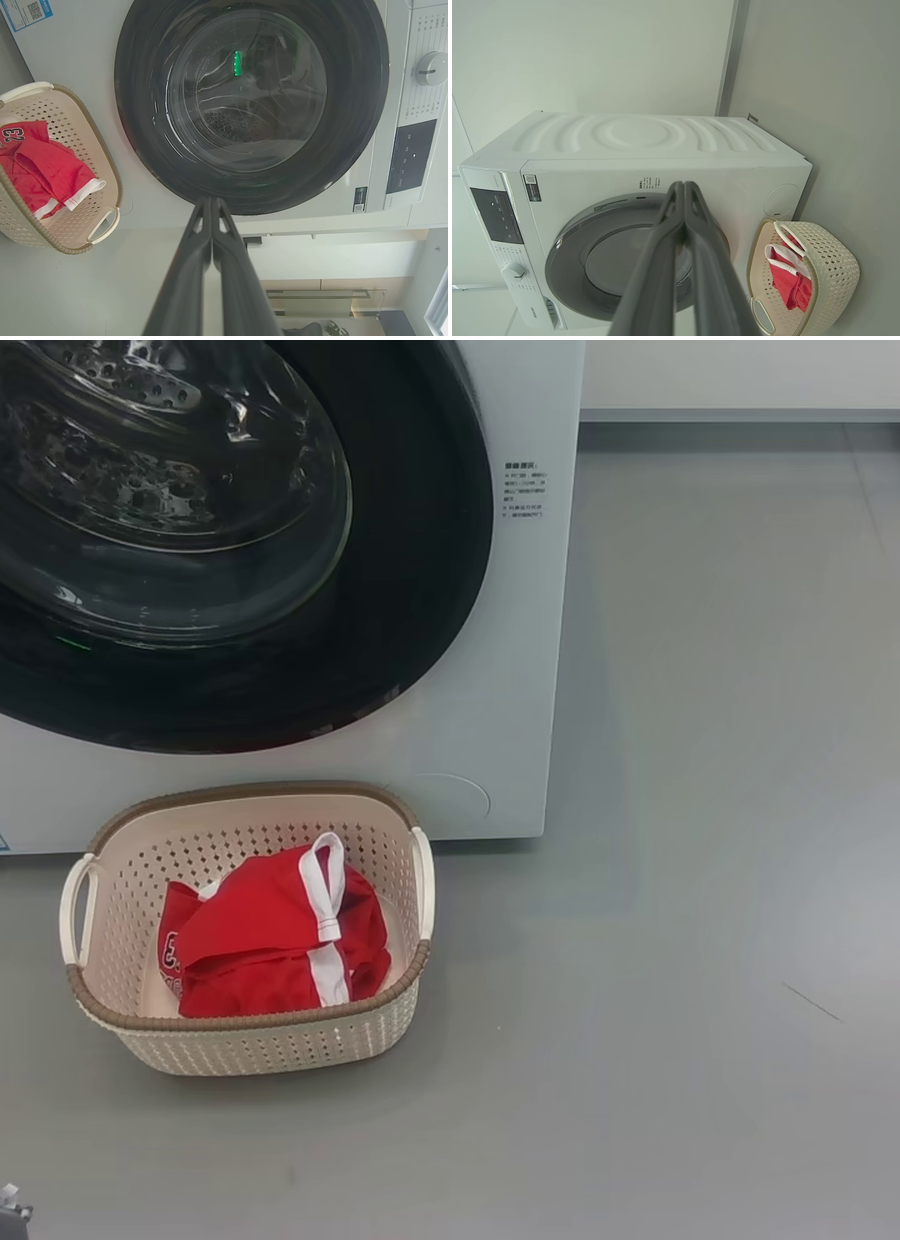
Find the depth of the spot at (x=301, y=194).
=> 49.3 centimetres
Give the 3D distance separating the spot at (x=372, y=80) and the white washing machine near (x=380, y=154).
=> 15.4 centimetres
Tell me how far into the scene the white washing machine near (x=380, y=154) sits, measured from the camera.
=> 46.8 centimetres
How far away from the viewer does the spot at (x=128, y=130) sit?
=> 45.9 centimetres
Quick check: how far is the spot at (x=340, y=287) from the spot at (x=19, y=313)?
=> 381.4 centimetres
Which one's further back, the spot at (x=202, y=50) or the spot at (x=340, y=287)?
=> the spot at (x=340, y=287)
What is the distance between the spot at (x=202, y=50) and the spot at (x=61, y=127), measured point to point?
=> 31.2 centimetres
